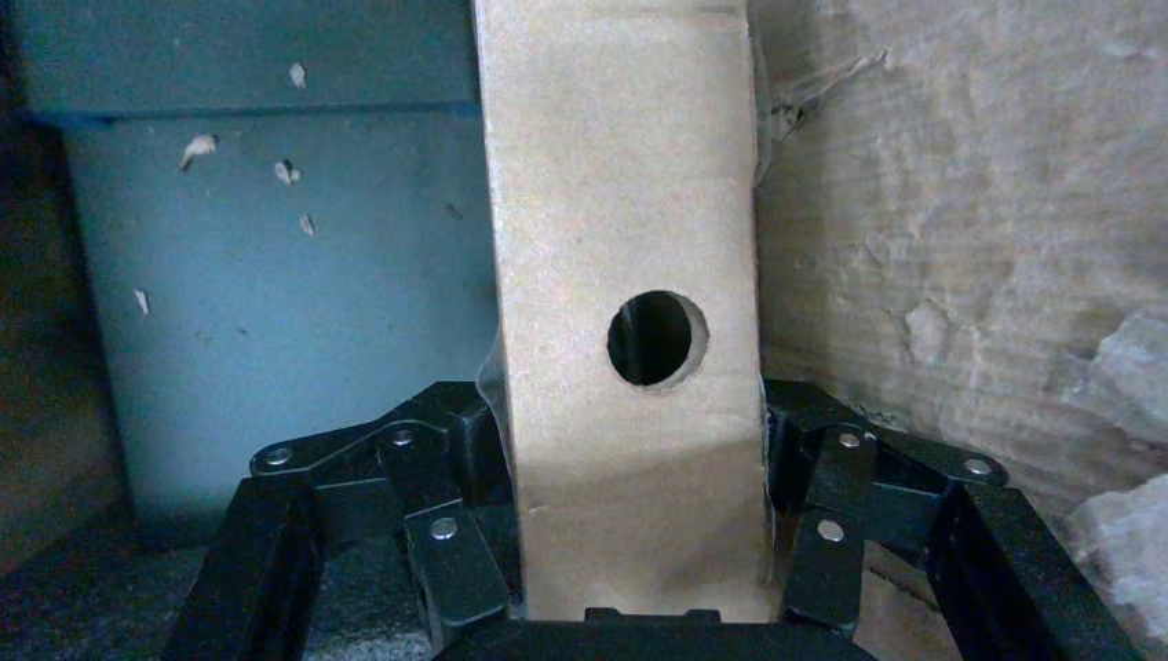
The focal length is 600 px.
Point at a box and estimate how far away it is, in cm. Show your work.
Location: (627, 208)
Edges: (500, 318), (757, 302)
Apparent span = √((757 - 500)² + (318 - 302)²) = 257 px
Actual span ≈ 5.2 cm
Depth = focal length × actual span / apparent span = 600 × 5.2 / 257 = 12.1 cm
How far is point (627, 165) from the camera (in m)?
0.11
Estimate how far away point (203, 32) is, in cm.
21.8
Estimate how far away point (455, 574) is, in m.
0.08
